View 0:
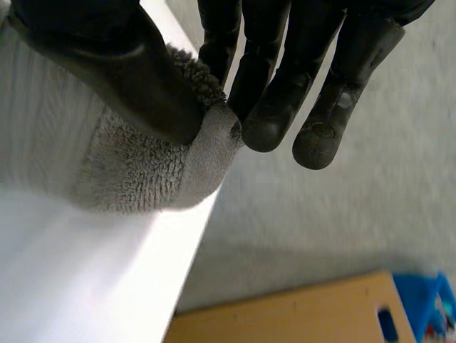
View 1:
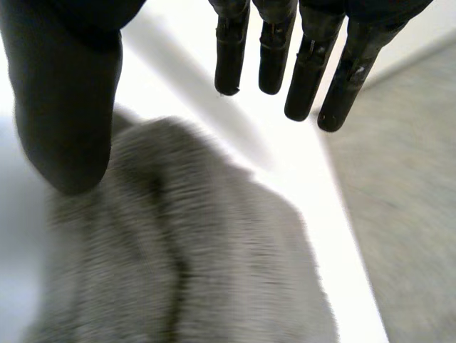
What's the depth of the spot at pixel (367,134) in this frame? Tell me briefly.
That's 734mm.
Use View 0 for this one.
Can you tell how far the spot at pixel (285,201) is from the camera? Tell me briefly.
It's roughly 741mm from the lens.
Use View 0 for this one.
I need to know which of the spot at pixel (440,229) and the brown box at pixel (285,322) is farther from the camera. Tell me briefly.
The brown box at pixel (285,322) sits farther back.
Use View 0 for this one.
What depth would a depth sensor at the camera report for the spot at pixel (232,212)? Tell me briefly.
Estimated at 795mm.
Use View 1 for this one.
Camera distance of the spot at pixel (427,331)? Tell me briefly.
499mm from the camera.
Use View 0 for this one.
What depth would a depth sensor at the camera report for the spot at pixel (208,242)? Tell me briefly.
I'd say 872mm.
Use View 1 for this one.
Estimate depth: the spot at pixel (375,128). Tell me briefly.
I'd say 727mm.
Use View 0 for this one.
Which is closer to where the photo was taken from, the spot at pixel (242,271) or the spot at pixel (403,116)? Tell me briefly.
The spot at pixel (403,116) is nearer.
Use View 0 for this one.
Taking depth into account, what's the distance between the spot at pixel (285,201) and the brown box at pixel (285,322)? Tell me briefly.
Somewhere around 362mm.
